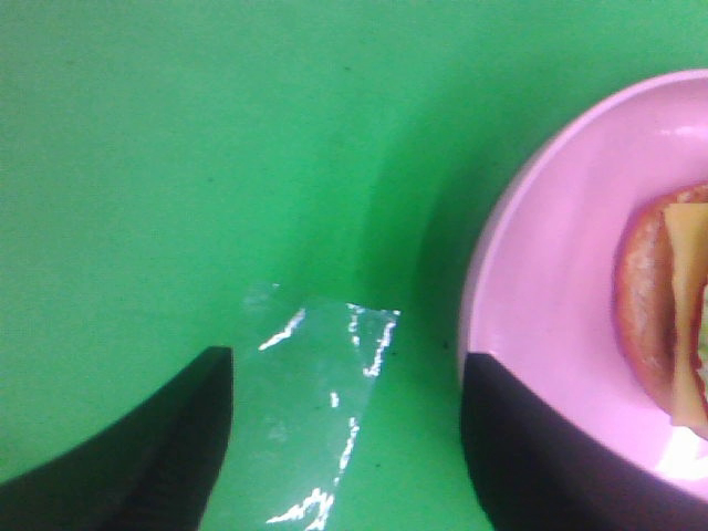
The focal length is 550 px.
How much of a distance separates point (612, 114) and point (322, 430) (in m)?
0.161

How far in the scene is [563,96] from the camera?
0.235 metres

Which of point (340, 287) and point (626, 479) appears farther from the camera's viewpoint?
point (340, 287)

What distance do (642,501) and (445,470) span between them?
0.542 ft

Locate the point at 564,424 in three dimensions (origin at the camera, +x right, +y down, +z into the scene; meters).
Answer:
(0.035, 0.030, 0.094)

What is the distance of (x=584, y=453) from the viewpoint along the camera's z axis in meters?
0.084

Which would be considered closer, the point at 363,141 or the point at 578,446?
the point at 578,446

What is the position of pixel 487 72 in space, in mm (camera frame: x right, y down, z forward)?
(54, -71, 227)

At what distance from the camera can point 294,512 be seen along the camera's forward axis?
21.3 cm

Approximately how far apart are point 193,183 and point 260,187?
2.4 centimetres

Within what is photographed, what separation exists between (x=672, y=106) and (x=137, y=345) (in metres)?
0.216

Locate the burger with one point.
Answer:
(664, 322)

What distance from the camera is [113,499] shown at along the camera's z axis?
61mm

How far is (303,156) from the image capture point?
21.0 centimetres

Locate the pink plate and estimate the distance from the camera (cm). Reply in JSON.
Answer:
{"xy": [541, 299], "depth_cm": 21.4}

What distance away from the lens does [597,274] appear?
21.7 centimetres

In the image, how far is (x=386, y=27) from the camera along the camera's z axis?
0.710ft

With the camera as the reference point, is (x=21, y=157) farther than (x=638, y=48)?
No

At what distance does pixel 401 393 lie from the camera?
0.220 m
